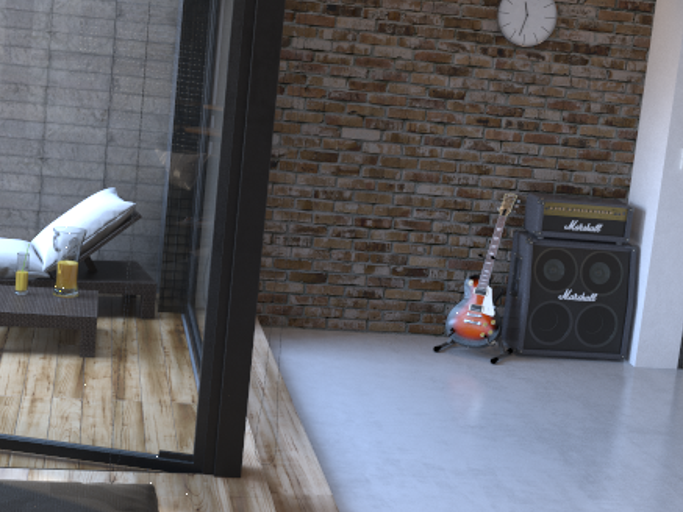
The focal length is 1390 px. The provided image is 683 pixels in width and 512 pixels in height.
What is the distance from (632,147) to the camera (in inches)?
330

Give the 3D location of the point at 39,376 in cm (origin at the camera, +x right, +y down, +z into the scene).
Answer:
(-111, 45, 519)

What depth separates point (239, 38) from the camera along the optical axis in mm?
4854

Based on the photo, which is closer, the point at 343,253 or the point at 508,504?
the point at 508,504

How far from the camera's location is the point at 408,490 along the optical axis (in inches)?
226

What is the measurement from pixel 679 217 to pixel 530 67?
125cm

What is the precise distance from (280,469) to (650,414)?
2492mm

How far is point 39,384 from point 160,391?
45cm

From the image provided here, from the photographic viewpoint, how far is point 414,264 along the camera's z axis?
831 cm

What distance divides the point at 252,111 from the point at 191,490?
136cm

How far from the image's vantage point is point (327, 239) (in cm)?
819

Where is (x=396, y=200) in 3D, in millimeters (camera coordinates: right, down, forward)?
(326, -329, 8206)

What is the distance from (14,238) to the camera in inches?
201

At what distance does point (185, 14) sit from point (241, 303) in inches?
40.9

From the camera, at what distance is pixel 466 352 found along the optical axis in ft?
26.7

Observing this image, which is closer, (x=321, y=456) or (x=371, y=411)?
(x=321, y=456)

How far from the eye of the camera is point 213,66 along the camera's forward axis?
4899mm

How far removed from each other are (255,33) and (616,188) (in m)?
4.13

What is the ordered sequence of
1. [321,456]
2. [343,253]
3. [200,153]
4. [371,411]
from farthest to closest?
[343,253]
[371,411]
[321,456]
[200,153]

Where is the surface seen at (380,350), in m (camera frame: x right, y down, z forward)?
(0.23, 0.54, 7.97)

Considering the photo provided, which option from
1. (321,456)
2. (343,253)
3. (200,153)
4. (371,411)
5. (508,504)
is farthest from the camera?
(343,253)

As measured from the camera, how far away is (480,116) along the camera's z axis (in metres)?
8.19

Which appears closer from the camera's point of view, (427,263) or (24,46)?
(24,46)
